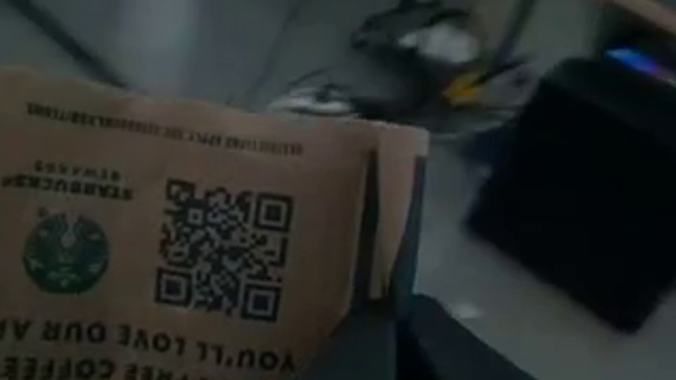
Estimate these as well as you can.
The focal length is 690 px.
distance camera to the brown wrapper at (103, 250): 0.1m.
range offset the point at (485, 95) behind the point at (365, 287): 2.5m.
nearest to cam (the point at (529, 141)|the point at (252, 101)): The point at (529, 141).
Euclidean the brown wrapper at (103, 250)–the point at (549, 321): 2.0m.
